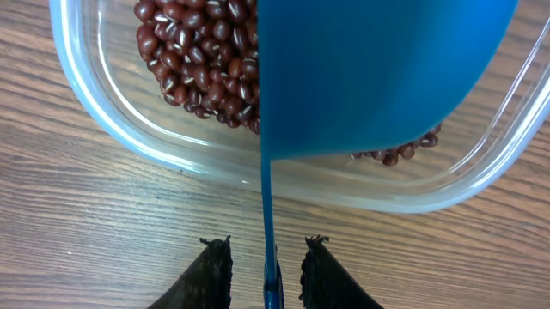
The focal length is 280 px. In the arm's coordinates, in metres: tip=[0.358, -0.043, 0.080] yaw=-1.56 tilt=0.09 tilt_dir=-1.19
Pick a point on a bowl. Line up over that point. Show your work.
Bowl: at (497, 118)
Spot straight below the gripper: (261, 156)
Error right in the image: about 0.148 m
Error up in the image: about 0.022 m
Image right, in the arm's axes = (cos(yaw), sin(yaw)) = (cos(-1.56), sin(-1.56)) = (0.011, -1.000)
Image up, in the arm's axes = (-sin(yaw), cos(yaw)) = (1.000, 0.011)
Move = error right * image right + error up * image up = 0.148 * (0.011, -1.000) + 0.022 * (1.000, 0.011) = (0.024, -0.148) m
Goal = tip + move = (0.358, -0.043) + (0.024, -0.148) = (0.382, -0.191) m
Distance to move = sqrt(0.024^2 + (-0.148)^2) = 0.150 m
Already lined up (within 0.02 m)? 0.150 >= 0.02, so no
